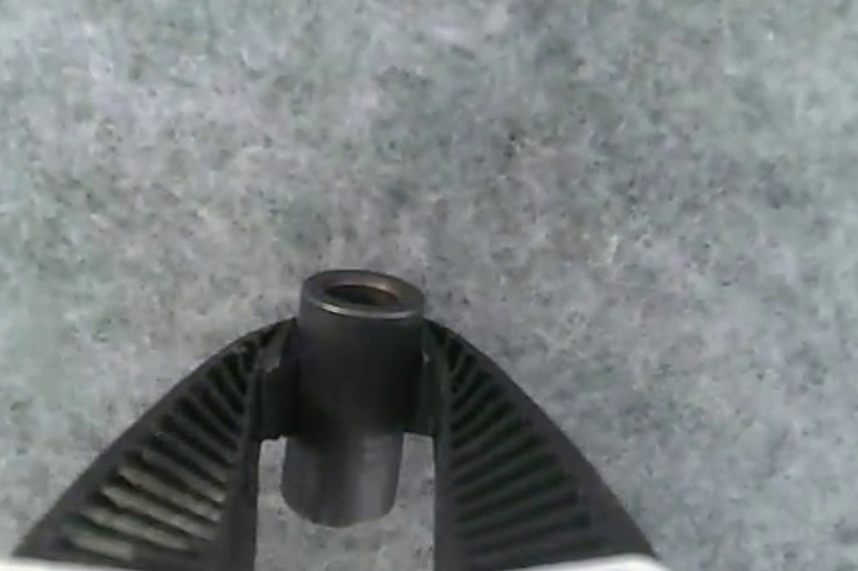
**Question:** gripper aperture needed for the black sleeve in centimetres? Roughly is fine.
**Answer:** around 2 cm

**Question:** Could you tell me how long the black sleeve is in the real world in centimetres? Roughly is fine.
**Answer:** around 4 cm

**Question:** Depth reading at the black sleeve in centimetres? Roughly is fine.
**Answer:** around 11 cm

